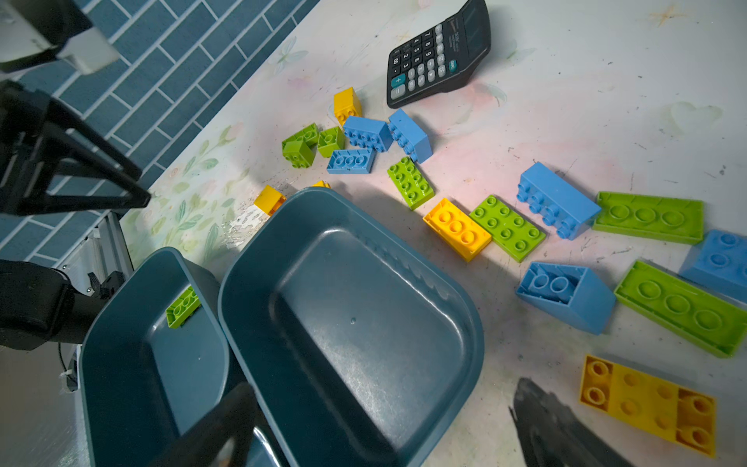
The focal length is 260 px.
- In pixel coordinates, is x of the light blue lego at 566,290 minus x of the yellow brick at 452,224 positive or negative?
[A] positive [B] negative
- A
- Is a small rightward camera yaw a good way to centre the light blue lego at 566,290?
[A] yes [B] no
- A
